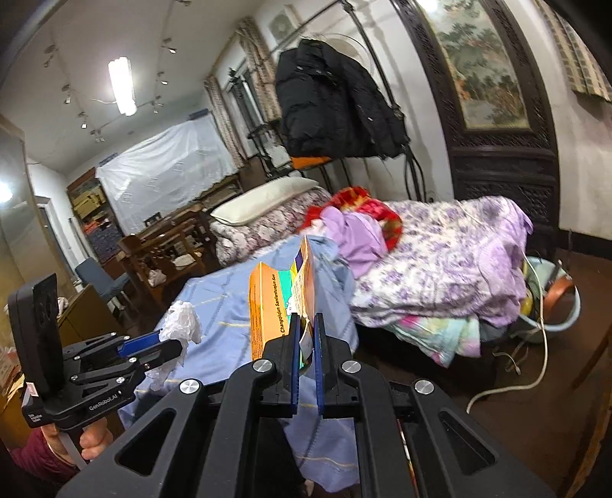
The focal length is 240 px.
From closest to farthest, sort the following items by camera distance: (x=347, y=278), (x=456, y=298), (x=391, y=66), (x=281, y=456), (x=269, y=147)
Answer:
(x=281, y=456)
(x=456, y=298)
(x=347, y=278)
(x=391, y=66)
(x=269, y=147)

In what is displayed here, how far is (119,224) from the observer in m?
2.49

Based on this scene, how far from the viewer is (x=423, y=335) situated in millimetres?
533

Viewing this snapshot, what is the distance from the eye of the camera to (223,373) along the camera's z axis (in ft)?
1.18

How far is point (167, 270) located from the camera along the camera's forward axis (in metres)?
1.28

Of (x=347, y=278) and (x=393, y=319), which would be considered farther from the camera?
(x=347, y=278)

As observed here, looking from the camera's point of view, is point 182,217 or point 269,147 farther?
point 269,147

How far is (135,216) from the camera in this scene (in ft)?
8.59

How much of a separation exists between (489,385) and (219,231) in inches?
62.81

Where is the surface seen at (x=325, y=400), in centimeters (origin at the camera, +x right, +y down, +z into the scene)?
(0.6, 4.6, 6.8)

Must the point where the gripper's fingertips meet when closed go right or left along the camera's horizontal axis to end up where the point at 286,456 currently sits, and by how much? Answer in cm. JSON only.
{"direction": "left", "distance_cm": 3.8}

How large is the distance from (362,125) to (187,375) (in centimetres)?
119.8

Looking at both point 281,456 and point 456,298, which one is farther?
point 456,298

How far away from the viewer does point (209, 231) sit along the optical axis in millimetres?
1996

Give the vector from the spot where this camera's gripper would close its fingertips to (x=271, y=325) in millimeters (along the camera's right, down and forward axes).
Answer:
(-25, 6, 23)

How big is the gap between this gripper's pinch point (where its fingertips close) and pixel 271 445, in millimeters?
325

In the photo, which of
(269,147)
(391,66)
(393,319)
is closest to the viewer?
(393,319)

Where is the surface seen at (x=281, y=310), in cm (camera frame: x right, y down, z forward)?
(-1.8, 3.4, 16.0)

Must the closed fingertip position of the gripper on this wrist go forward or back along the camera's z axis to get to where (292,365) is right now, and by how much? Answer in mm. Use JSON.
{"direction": "back", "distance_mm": 45}

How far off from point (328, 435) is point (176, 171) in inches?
140.34

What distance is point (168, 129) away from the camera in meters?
2.65

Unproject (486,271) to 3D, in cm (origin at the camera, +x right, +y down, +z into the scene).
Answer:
(38.0, 2.2, 39.5)

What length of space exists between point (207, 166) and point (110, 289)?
2.21 metres

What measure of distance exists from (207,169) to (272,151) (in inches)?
55.39

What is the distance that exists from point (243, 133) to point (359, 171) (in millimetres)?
2009

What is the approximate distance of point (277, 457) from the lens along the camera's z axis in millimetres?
286

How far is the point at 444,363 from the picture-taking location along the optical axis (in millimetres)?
489
